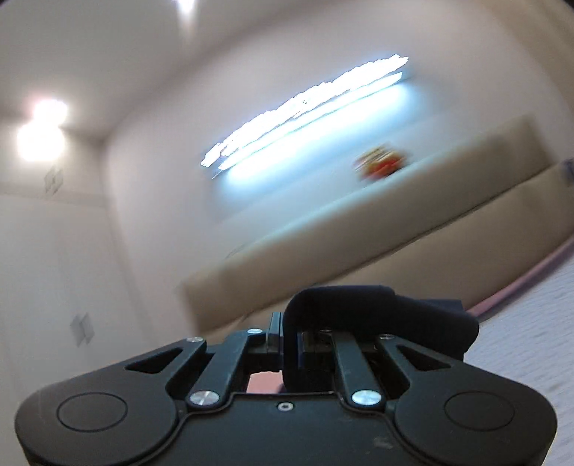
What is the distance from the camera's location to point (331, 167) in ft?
4.037

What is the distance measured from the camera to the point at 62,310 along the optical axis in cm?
98.0

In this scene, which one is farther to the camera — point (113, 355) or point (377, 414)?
point (113, 355)

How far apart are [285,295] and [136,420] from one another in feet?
3.401

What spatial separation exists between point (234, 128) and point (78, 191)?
3.386ft

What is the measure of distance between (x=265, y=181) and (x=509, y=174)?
44.17 inches

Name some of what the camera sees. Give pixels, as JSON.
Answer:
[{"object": "dark sleeve", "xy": [377, 307]}]

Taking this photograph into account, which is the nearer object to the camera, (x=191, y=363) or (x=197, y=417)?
(x=197, y=417)

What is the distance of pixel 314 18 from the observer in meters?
1.312

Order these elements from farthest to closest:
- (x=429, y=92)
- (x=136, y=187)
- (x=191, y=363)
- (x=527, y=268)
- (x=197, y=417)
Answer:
(x=136, y=187)
(x=429, y=92)
(x=527, y=268)
(x=191, y=363)
(x=197, y=417)

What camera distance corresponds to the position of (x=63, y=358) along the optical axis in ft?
2.852

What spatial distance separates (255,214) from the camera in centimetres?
131.7

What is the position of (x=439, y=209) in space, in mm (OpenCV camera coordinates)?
(582, -101, 951)

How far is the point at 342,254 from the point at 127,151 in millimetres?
1541

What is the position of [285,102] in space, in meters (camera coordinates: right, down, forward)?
(-0.010, -0.666, 1.307)

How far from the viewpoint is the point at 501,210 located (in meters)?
0.843

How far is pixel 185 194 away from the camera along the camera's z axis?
144.0cm

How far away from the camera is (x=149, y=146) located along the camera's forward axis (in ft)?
5.066
